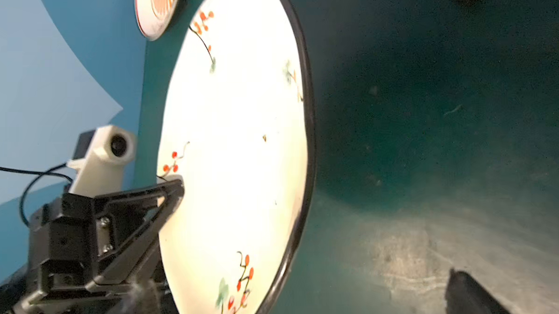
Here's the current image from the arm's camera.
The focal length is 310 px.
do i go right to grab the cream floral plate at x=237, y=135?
no
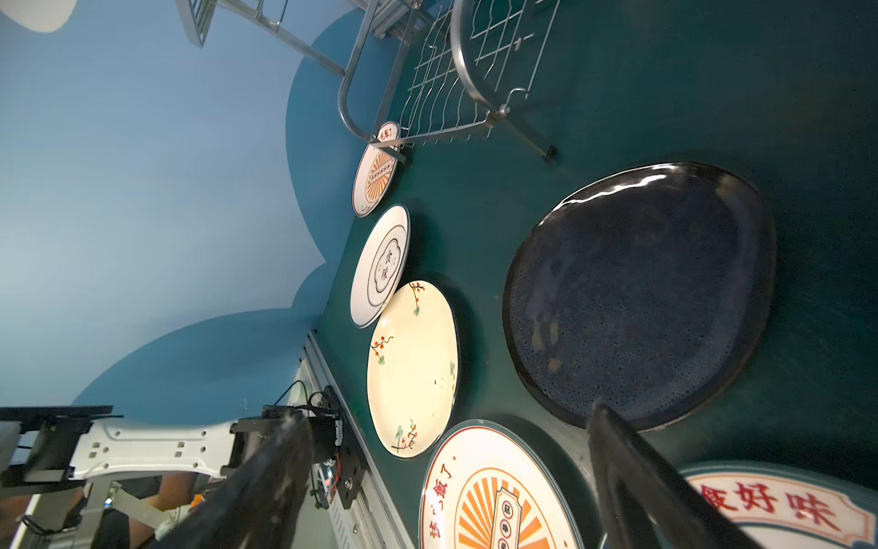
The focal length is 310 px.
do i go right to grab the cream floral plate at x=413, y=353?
no
